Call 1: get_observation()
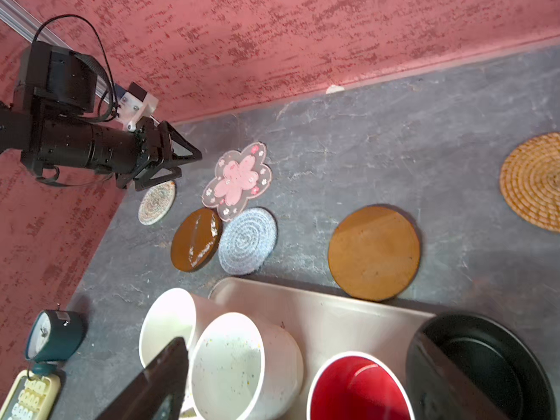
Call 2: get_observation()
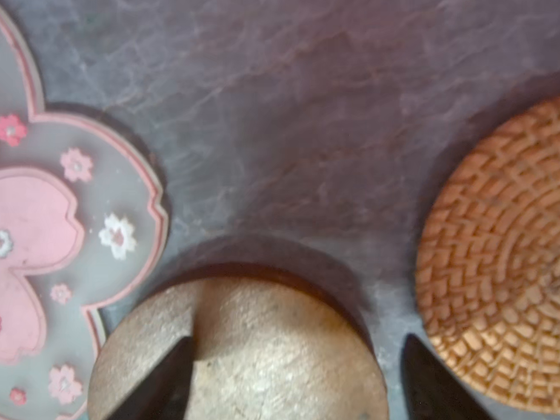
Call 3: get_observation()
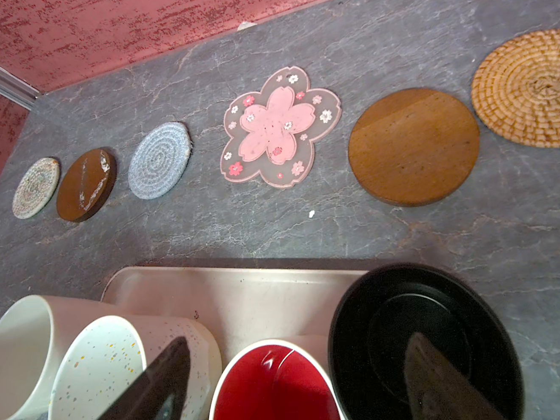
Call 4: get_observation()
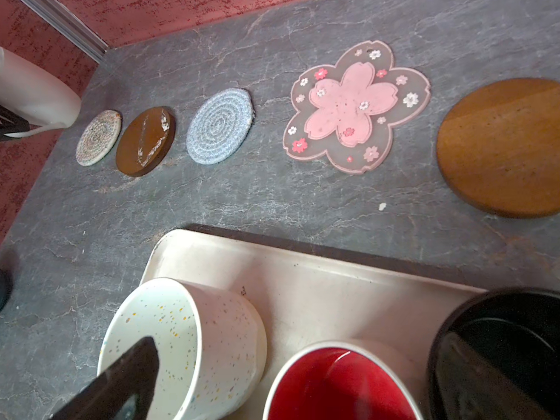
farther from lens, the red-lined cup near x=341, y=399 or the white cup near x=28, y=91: The white cup.
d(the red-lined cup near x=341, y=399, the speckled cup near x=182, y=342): 15 centimeters.
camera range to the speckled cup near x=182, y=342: 27 centimeters.
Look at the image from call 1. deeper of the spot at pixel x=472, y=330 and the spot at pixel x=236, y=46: The spot at pixel x=236, y=46.
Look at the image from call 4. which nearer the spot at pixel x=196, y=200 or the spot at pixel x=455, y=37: The spot at pixel x=455, y=37.
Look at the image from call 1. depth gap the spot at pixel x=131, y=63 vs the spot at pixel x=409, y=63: 20 centimeters.
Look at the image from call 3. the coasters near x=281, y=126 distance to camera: 33 centimeters.
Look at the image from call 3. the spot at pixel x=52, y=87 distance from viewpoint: 66 centimeters.
